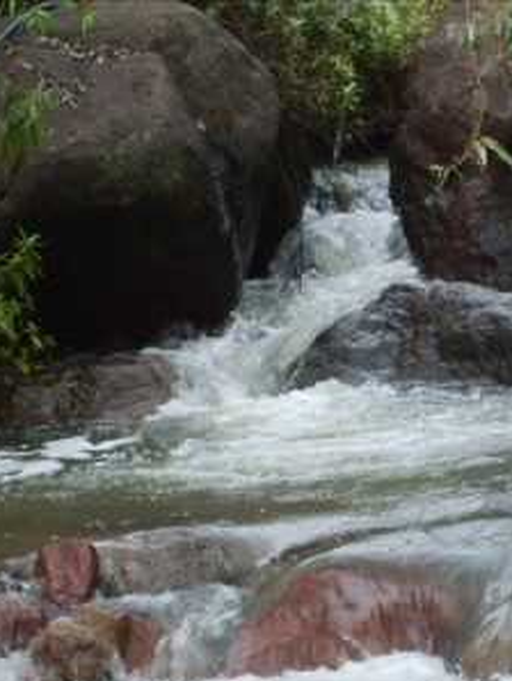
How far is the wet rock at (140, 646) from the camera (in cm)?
1294.7
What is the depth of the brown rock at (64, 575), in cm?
1370.2
